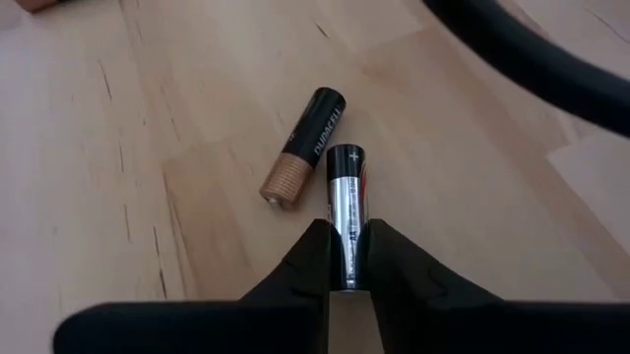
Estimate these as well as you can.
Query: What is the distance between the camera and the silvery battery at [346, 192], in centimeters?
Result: 10.3
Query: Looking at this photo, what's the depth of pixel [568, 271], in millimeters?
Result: 105
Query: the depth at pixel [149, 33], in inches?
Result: 5.9
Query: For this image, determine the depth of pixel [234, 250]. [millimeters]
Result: 109
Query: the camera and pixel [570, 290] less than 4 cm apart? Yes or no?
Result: no
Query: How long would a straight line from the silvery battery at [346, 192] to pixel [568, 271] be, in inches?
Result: 3.1
